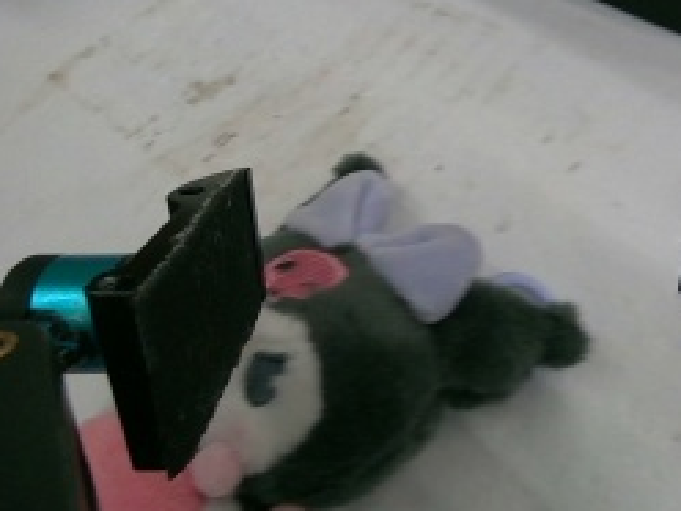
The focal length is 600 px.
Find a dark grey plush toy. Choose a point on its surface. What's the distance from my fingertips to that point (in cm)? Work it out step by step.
Where the fingertips would meet: pixel (472, 270), depth ≈ 11.2 cm
Dark grey plush toy: pixel (394, 339), depth ≈ 12.3 cm
Ahead = object depth - fingertip depth = 12.3 - 11.2 = 1.1 cm
Right of the fingertips ≈ -1.5 cm
Down from the fingertips ≈ 1.5 cm
Straight-line distance = √(ahead² + right² + down²) = √(1.1² + (-1.5)² + 1.5²) = 2.4 cm
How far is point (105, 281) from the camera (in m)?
0.069
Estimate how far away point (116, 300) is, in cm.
6.7
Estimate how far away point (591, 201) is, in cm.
18.7
